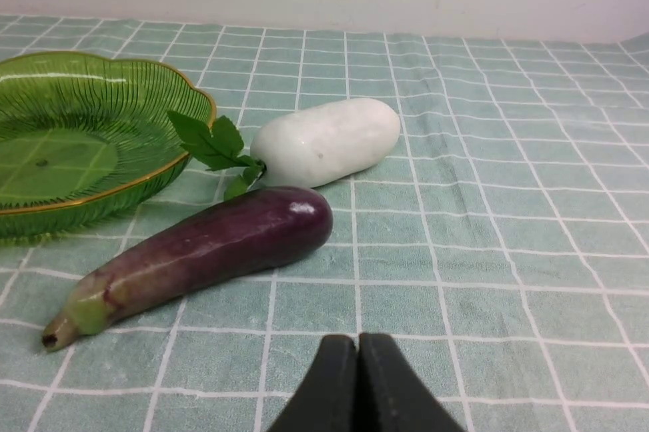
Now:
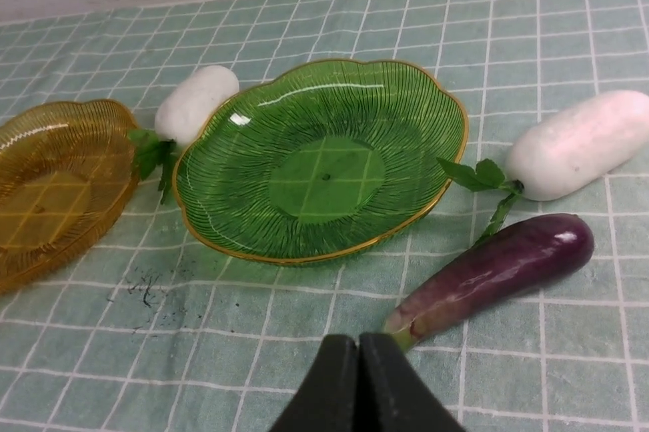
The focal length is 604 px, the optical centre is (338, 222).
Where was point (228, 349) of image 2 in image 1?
out of view
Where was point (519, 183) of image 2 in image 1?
[262, 164]
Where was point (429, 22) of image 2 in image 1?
[195, 55]
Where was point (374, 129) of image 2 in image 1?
[114, 126]
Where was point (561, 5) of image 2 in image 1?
[323, 59]
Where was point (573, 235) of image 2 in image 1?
[312, 208]
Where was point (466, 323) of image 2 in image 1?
[183, 302]
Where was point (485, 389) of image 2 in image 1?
[193, 368]
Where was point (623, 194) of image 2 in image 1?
[366, 195]
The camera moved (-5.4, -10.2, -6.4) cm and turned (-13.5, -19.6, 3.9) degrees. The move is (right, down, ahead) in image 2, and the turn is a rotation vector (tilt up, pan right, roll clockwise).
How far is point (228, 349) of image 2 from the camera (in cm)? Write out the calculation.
In image 1: out of view, so can't triangulate
Estimated depth ≈ 43.3 cm
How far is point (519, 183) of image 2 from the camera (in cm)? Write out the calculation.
In image 1: (262, 164)
Lens distortion: small
With the camera's turn undone = (262, 164) rotated by (13.5, 19.6, -3.9) degrees = (464, 9)
Parallax in y = 9 - 183 = -174 px
Pixels from centre = 9 - 222 = -213 px
Depth = (focal length · move down - pixels from centre · move ahead) / parallax = (604 · (-10.2) - (-213) · (-6.4)) / (-174) = (-6160.8 - 1363.2) / (-174) = -7524 / (-174) = 43.2 cm
